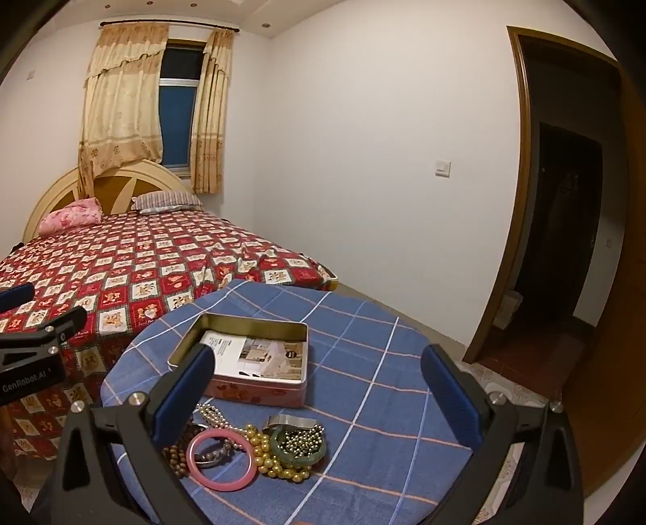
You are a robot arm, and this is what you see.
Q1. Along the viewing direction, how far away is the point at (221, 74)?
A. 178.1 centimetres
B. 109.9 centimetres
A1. A

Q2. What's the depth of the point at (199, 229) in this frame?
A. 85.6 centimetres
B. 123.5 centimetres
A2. B

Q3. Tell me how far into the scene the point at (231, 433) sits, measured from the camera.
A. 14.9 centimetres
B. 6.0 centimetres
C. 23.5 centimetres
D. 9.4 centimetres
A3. C

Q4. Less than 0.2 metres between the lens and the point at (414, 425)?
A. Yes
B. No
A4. B

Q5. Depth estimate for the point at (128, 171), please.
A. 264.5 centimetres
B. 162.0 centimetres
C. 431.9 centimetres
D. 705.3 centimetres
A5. B

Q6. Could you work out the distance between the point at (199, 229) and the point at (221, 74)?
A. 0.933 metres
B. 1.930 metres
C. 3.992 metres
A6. B

